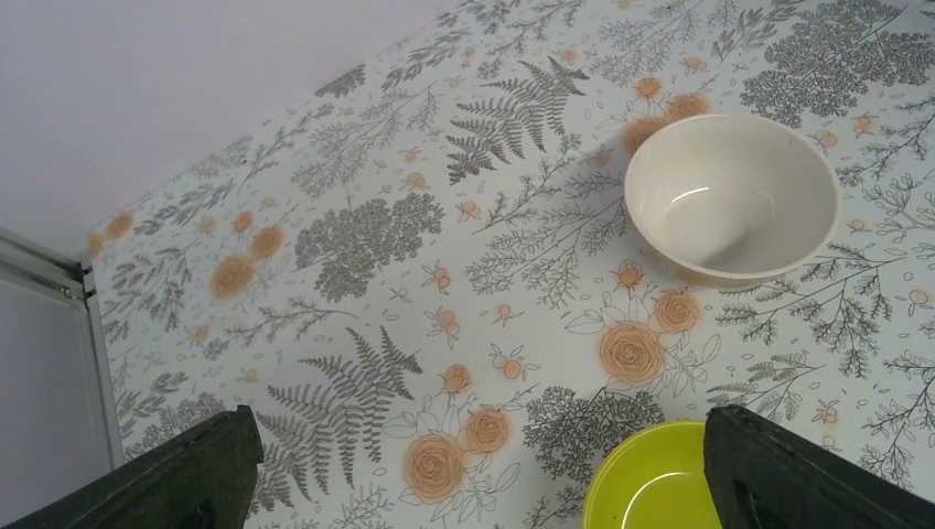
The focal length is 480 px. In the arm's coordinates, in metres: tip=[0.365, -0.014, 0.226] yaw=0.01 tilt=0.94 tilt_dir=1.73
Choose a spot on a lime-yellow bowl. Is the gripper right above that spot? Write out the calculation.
Lime-yellow bowl: pixel (647, 495)
Spot straight below the gripper: (555, 487)
Error right in the picture ≈ 0.051 m
Error up in the picture ≈ -0.006 m
Picture right, in the arm's axes = (cos(yaw), sin(yaw)) = (cos(0.01), sin(0.01)) = (1.000, 0.010)
Picture up, in the arm's axes = (-sin(yaw), cos(yaw)) = (-0.010, 1.000)
Move = error right × picture right + error up × picture up = 0.051 × (1.000, 0.010) + (-0.006) × (-0.010, 1.000) = (0.051, -0.005) m
Goal = tip + move = (0.365, -0.014) + (0.051, -0.005) = (0.416, -0.019) m
Distance to move = √(0.051² + (-0.005)²) = 0.051 m
Lined up (within 0.02 m)? 0.051 ≥ 0.02, so no
